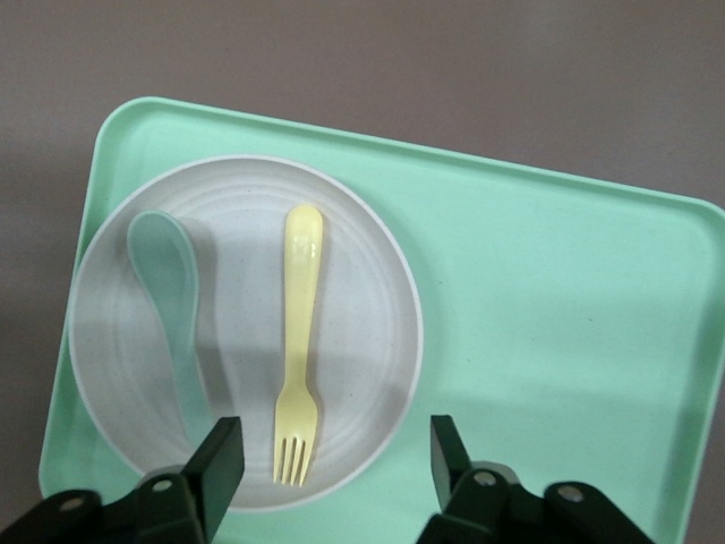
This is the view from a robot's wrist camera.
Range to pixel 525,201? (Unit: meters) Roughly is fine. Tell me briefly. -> Close to 0.26 meters.
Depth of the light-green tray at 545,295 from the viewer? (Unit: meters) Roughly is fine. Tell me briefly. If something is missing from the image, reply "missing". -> It's 0.26 meters away.
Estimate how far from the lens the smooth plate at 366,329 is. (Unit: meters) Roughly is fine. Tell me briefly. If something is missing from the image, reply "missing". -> That's 0.26 meters.
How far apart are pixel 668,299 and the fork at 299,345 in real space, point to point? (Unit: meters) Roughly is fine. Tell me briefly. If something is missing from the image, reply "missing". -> roughly 0.22 meters
